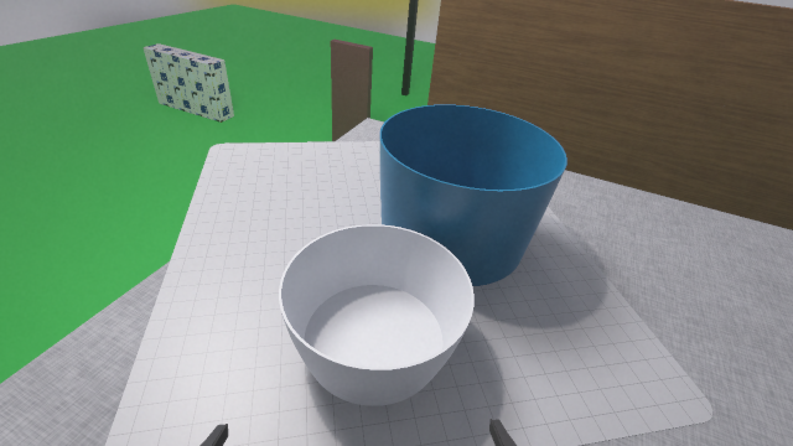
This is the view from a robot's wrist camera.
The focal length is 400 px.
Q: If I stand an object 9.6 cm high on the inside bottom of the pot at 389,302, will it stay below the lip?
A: no
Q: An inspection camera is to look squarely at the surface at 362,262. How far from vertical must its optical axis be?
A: 77°
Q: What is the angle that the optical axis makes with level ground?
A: 37°
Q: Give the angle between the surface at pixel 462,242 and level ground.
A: 85°
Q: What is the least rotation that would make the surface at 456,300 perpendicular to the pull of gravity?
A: 79°
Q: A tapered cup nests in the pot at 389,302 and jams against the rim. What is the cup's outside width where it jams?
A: 11.7 cm
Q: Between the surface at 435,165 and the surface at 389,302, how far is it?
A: 17.1 cm
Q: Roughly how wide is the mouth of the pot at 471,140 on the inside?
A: 14.8 cm
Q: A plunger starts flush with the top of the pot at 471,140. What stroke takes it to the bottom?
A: 9.7 cm
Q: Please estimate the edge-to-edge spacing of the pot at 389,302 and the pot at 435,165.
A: 1.0 cm
